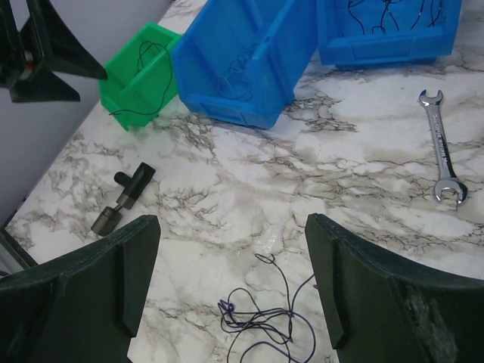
Prompt: how much further does the gripper need to advance to be level with the blue bin near [243, 56]
Use centimeters. A rough figure will do. Tell me briefly.
Response: The blue bin near [243, 56]: 42 centimetres.

Prompt: The green bin near [140, 85] vs the silver wrench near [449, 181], closer to tool tip? Answer in a sentence.
Response: My pick is the silver wrench.

